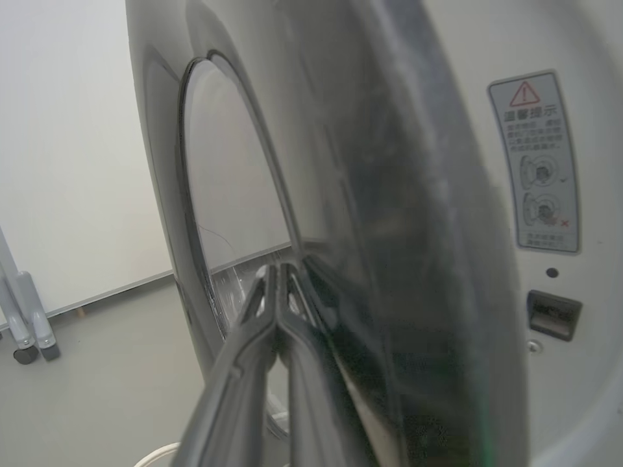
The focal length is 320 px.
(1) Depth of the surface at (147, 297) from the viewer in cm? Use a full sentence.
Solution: The surface at (147, 297) is at a depth of 118.0 centimeters.
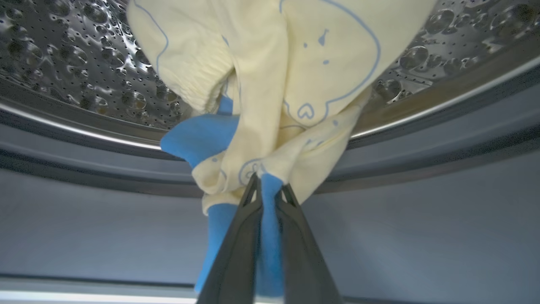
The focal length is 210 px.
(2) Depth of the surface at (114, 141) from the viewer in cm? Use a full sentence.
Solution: The surface at (114, 141) is at a depth of 15.0 centimeters.
